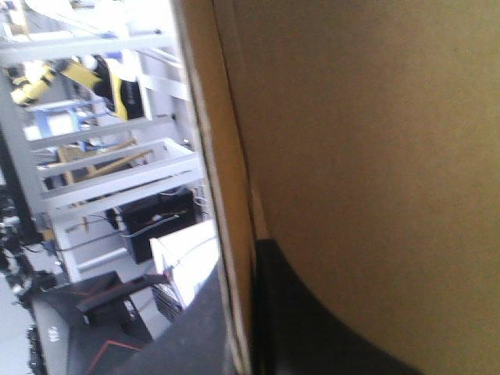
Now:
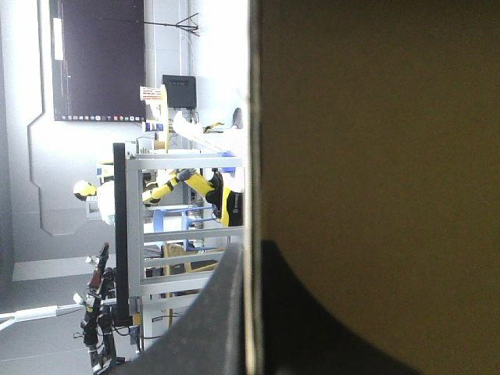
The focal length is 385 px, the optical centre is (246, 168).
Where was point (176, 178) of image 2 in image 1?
[51, 71]
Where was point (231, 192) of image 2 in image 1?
[122, 81]
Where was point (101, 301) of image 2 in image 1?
[2, 225]
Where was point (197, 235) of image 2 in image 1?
[93, 134]
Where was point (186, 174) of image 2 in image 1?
[62, 65]
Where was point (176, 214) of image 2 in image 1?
[62, 112]
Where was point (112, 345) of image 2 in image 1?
[27, 263]
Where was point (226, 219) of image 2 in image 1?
[123, 113]
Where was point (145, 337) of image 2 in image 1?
[63, 249]
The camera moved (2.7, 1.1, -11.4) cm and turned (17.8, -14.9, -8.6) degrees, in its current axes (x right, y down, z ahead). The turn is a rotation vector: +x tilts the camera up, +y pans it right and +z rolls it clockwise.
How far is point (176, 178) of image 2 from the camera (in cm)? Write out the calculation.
In image 1: (51, 71)
Lens distortion: small
Corrected for the turn = (51, 71) rotated by (-17.8, 14.9, 8.6) degrees = (175, 178)
Disparity in x = 175 - 176 = -1 px, too small to triangulate
Depth by eye ~ 335.3 cm
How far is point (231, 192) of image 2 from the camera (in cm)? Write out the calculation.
In image 1: (122, 81)
Lens distortion: small
Corrected for the turn = (122, 81) rotated by (-17.8, 14.9, 8.6) degrees = (233, 194)
Disparity in x = 233 - 231 = 2 px, too small to triangulate
Depth by eye ~ 307.3 cm
